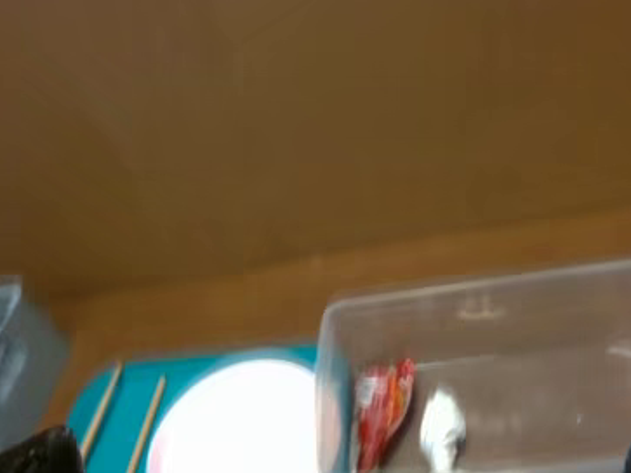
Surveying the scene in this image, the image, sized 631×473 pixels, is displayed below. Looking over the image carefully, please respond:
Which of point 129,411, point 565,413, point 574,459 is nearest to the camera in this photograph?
point 574,459

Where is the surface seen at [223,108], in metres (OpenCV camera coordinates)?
(-0.097, -0.137, 0.615)

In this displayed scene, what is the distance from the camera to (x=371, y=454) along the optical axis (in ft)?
1.623

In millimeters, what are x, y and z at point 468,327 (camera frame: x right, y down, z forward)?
(148, 88, 534)

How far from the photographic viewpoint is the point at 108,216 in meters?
0.709

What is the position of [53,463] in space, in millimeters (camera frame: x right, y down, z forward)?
(-40, 35, 88)

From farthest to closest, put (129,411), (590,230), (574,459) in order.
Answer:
(590,230) → (129,411) → (574,459)

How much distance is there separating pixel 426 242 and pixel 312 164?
182 millimetres

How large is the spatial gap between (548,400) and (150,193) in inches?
19.44

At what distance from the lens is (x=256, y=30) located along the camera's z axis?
1.841 ft

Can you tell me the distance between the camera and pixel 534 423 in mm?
490

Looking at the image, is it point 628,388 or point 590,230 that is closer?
point 628,388

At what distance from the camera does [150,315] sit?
737 mm

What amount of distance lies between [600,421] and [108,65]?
58.0cm

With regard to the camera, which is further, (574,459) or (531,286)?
(531,286)

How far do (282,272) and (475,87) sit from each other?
0.329m

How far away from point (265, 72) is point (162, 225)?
245mm

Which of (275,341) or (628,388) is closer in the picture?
(628,388)

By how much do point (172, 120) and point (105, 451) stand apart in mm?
353

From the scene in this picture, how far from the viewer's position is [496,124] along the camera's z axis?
619 mm

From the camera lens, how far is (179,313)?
0.726 m

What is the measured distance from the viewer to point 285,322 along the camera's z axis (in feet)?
2.185

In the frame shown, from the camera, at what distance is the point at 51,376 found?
0.679 meters
